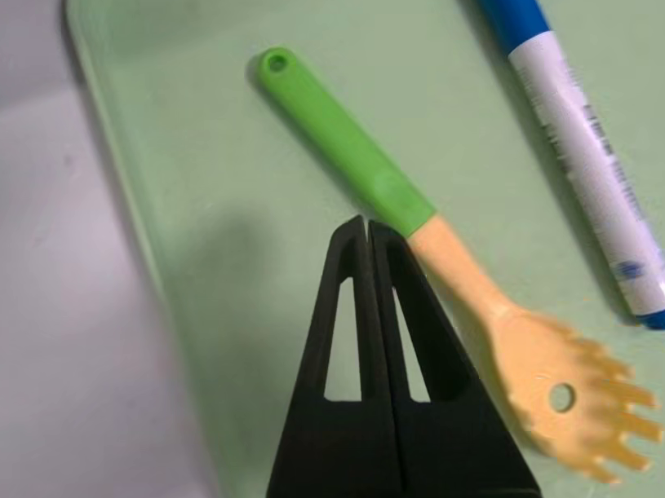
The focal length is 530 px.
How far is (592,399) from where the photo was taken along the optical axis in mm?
180

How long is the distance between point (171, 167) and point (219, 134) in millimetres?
20

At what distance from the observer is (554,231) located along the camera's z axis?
0.626 feet

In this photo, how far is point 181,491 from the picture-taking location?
170 mm

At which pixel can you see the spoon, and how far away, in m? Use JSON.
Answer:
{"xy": [445, 264], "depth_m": 0.177}

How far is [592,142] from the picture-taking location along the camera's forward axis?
18.3cm

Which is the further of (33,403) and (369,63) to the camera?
(369,63)

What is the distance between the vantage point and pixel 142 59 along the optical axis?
181 millimetres

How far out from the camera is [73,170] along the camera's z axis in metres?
0.18

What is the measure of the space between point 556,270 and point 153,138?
0.15m

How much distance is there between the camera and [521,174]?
0.629 feet

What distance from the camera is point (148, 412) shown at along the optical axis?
0.17m

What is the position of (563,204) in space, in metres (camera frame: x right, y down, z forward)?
(0.083, -0.016, 0.192)

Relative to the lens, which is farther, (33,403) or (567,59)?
(567,59)

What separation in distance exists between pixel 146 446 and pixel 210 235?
72mm

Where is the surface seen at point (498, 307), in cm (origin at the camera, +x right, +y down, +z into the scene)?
(5.5, 2.0, 17.8)

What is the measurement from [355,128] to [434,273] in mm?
56
